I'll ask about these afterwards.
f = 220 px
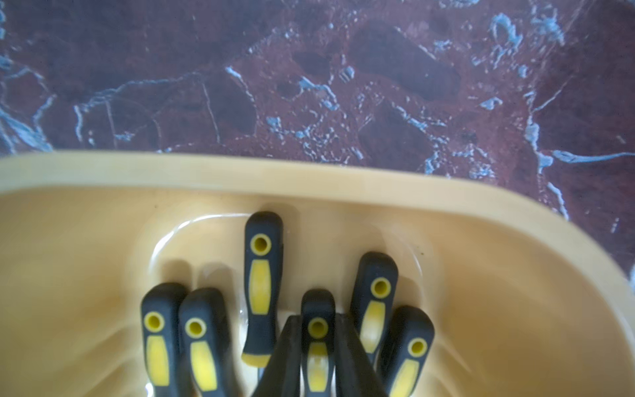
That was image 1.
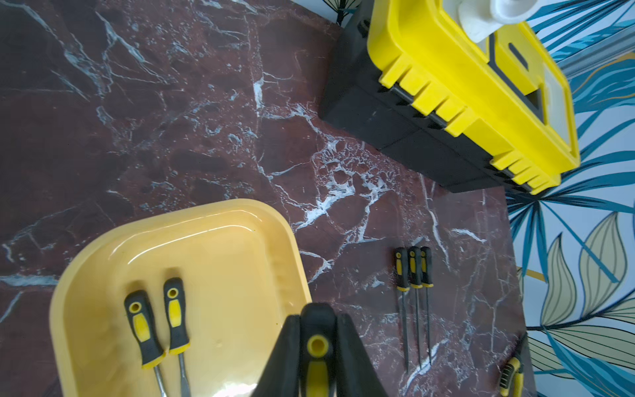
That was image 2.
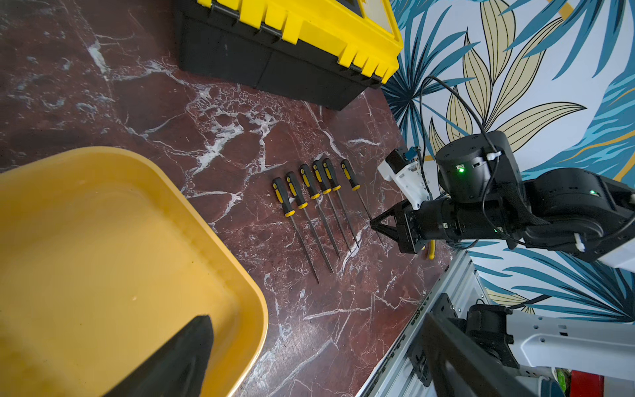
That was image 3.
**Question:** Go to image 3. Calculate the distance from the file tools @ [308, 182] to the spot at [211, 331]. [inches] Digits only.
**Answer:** 12.3

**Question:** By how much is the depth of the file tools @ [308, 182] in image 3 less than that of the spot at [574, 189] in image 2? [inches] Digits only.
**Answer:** 4.3

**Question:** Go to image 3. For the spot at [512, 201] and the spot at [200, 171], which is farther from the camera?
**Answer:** spot at [200, 171]

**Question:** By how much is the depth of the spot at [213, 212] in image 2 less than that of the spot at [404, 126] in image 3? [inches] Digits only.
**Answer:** 21.1

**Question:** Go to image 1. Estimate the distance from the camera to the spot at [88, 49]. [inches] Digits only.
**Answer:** 3.9

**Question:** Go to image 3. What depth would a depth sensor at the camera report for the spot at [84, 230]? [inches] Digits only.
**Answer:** 8.8

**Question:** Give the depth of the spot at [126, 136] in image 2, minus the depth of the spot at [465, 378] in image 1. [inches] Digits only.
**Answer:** 5.0

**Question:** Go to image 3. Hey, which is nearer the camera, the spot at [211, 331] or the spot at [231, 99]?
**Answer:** spot at [211, 331]

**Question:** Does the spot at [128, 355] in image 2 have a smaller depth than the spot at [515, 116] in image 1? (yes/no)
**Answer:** no

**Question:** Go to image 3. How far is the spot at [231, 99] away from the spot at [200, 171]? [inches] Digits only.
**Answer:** 5.4

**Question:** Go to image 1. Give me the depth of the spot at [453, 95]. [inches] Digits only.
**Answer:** 4.0

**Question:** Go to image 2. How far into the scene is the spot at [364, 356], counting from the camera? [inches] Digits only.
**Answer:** 2.7

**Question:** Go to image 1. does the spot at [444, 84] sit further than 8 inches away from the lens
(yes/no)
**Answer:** no

